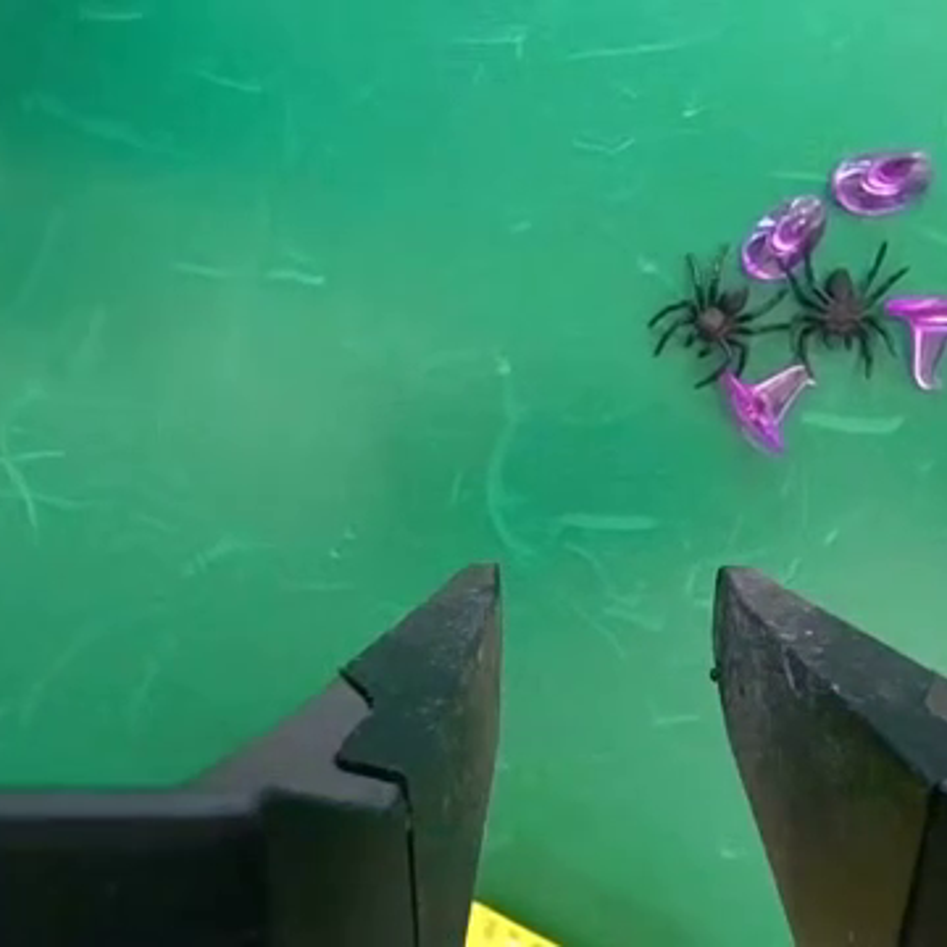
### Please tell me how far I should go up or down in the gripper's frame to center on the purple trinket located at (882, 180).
4.9 cm up

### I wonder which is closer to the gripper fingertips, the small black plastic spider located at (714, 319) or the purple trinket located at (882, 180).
the small black plastic spider

